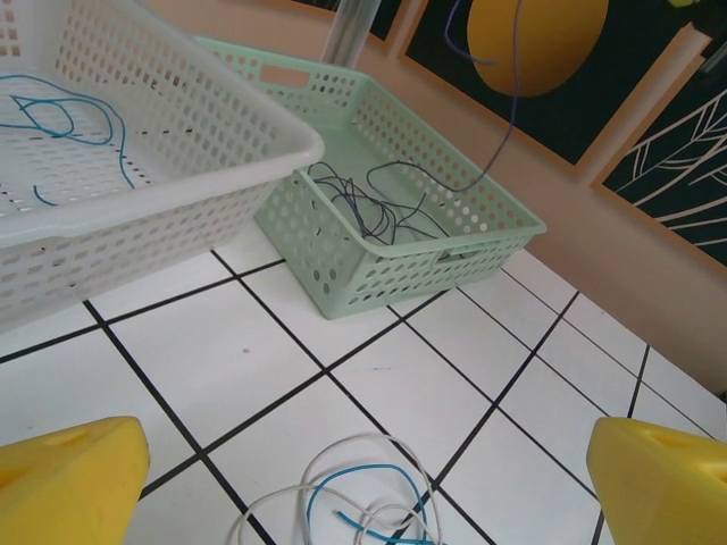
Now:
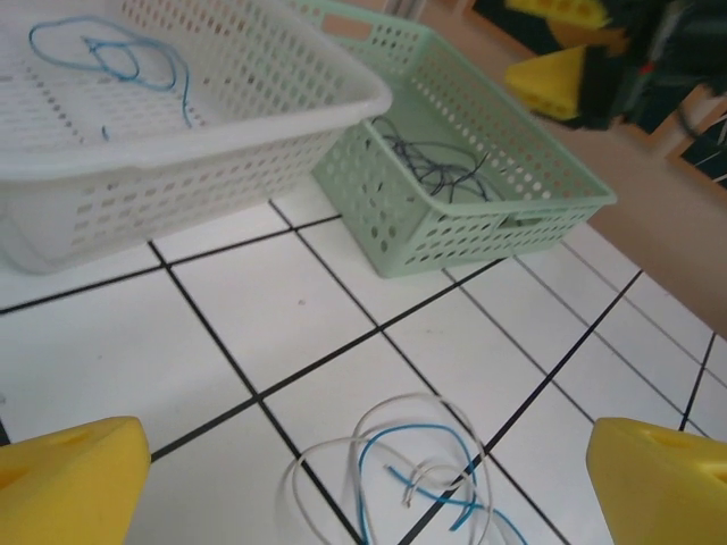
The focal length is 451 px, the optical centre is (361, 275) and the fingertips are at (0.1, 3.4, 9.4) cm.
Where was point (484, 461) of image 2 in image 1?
[433, 497]
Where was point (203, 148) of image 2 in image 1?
[133, 212]
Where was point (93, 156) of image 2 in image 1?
[13, 227]
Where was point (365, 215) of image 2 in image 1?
[306, 259]
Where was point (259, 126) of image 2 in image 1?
[192, 185]
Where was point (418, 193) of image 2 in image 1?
[354, 238]
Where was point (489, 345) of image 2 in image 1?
[434, 378]
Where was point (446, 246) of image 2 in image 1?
[388, 285]
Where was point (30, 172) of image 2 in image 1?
out of view
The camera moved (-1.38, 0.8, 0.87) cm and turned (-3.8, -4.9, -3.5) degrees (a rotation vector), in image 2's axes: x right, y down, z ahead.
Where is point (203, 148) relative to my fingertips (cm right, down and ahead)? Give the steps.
Match in image 1: (133, 212)
Lens distortion: small
Corrected for the turn = (133, 212) rotated by (3.8, 4.9, 3.5) degrees = (182, 172)
Parallax in y = 172 − 148 = 24 px
Pixels from centre = 172 − 275 = -103 px
Depth = (focal length × move down − pixels from centre × move ahead) / parallax = (451 × 0.8 − (-103) × 0.87) / 24 = (360.8 − (-89.61)) / 24 = 450.41 / 24 = 18.8 cm
Right of the camera = (x − centre x) × depth / focal length = (203 − 361) × 18.8 / 451 = -6.6 cm
Down from the camera = (y − centre y) × depth / focal length = (148 − 275) × 18.8 / 451 = -5.3 cm
Offset = (right, down, depth) − fingertips = (-6.6, -5.3, 18.8) − (0.1, 3.4, 9.4) = (-6.7, -8.7, 9.4) cm
Is that point where the fingertips would close? no
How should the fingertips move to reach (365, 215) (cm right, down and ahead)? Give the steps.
Match in image 1: (306, 259)
Lens distortion: small
Corrected for the turn = (306, 259) rotated by (3.8, 4.9, 3.5) degrees = (347, 227)
Parallax in x = 347 − 365 = -18 px
Pixels from centre = 347 − 361 = -14 px
Depth = (focal length × move right − pixels from centre × move ahead) / parallax = (451 × (-1.38) − (-14) × 0.87) / (-18) = (-622.38 − (-12.18)) / (-18) = -610.2 / (-18) = 33.9 cm
Right of the camera = (x − centre x) × depth / focal length = (365 − 361) × 33.9 / 451 = 0.3 cm
Down from the camera = (y − centre y) × depth / focal length = (215 − 275) × 33.9 / 451 = -4.5 cm
Offset = (right, down, depth) − fingertips = (0.3, -4.5, 33.9) − (0.1, 3.4, 9.4) = (0.2, -7.9, 24.5) cm
Is that point where the fingertips would close? no
